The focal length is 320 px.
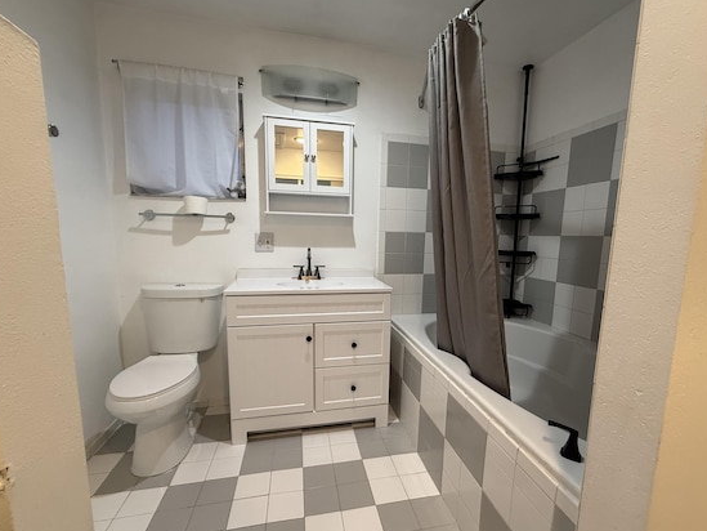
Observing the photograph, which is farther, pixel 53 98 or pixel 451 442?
pixel 53 98

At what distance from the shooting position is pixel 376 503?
4.08 ft

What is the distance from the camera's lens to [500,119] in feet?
7.16

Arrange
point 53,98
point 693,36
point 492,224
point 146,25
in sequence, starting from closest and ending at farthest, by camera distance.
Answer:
point 693,36 < point 492,224 < point 53,98 < point 146,25

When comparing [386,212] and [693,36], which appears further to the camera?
[386,212]

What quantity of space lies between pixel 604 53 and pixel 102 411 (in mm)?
3210

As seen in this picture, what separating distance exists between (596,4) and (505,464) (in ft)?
6.93

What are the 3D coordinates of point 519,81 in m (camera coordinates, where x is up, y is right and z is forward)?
(1.24, 1.14, 2.17)

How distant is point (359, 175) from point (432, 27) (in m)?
0.87

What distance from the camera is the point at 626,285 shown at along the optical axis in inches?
18.0

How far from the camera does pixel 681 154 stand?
395 mm

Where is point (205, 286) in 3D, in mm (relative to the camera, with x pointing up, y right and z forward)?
(-126, -809, 1816)

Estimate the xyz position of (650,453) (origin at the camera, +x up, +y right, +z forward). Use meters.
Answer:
(-0.27, 0.42, 0.41)

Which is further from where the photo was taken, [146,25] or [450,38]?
[146,25]

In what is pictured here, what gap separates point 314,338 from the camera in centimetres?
167

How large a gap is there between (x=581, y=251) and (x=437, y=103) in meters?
1.14

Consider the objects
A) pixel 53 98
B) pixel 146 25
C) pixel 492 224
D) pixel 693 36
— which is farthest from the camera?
pixel 146 25

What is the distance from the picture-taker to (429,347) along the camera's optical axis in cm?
156

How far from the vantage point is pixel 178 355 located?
1.74m

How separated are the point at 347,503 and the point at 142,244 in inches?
67.3

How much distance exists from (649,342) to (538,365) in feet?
5.39

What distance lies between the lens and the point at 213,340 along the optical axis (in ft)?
6.01

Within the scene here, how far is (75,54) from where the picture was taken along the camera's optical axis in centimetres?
162
